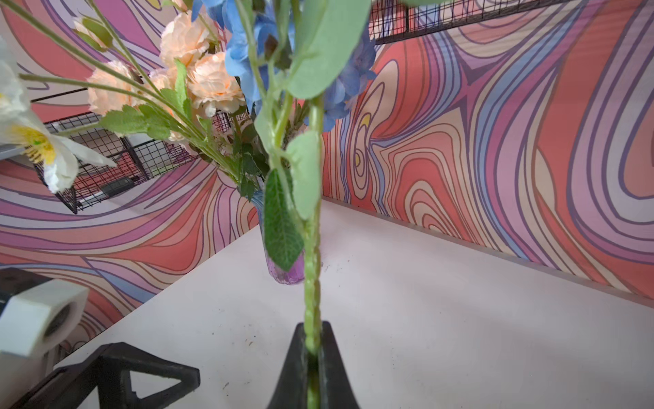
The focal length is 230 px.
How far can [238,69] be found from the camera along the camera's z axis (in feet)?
0.582

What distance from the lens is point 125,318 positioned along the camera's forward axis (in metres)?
0.522

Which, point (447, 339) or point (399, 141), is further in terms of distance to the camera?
point (399, 141)

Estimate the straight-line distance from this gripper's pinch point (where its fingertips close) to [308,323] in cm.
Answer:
2.0

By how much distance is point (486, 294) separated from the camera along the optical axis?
384 mm

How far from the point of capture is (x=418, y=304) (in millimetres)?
397

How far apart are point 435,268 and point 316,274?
1.471 ft

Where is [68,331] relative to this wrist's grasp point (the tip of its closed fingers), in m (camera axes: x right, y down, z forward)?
(-0.164, 0.030, 0.059)

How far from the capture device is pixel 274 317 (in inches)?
17.27

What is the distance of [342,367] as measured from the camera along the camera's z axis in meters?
0.069

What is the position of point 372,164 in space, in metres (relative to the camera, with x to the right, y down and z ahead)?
(0.158, -0.098, 0.615)

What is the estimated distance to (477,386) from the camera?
0.290 m

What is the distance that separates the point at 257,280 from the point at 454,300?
1.295ft

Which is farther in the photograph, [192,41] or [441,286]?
[441,286]

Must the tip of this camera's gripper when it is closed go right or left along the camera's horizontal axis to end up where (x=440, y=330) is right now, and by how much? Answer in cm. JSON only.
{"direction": "right", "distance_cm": 19.9}

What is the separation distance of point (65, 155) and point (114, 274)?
0.527 metres

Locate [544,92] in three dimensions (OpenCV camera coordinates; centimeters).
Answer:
(34.1, -15.4, 33.6)

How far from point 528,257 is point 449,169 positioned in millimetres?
212

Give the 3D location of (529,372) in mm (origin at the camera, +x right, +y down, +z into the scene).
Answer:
(277, 200, 291)

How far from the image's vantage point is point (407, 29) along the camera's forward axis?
40.3 centimetres

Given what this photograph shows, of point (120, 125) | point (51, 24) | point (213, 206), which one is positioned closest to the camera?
point (120, 125)

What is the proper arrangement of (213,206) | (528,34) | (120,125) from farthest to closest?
(213,206) → (528,34) → (120,125)

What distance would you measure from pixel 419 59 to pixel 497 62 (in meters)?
0.126

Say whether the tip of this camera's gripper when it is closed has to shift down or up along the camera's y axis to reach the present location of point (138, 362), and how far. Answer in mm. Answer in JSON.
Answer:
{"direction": "down", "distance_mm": 72}

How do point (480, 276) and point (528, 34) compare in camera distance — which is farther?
point (480, 276)

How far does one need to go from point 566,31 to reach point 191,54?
0.472 m

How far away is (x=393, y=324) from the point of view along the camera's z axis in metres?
0.376
